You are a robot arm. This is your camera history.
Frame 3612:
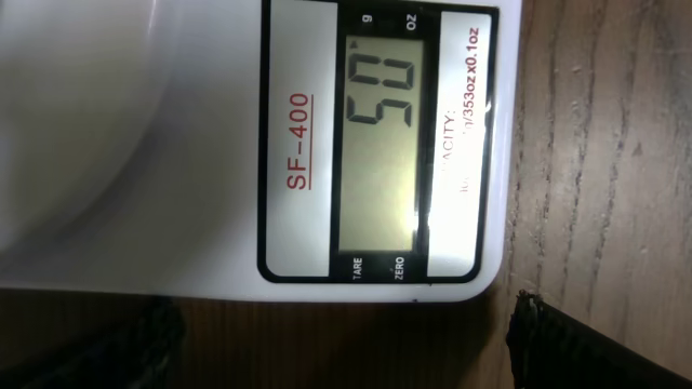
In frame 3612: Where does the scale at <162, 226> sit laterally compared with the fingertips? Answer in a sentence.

The sideways correction needed to align the end effector with the scale at <162, 226> is 4.5 cm left.

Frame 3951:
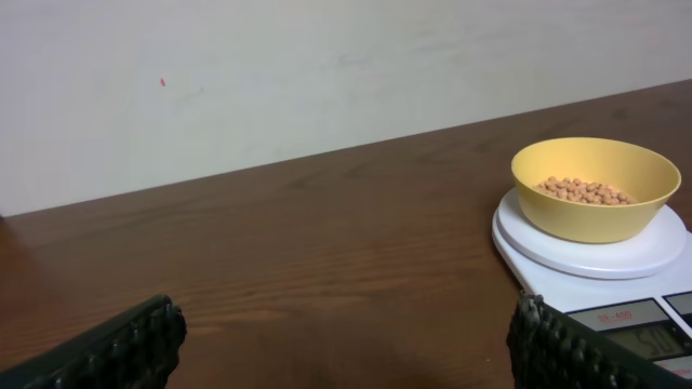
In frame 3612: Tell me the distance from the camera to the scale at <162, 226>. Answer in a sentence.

The camera is separated from the scale at <162, 226> by 8.7 cm.

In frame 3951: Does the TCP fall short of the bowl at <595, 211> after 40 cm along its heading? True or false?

false

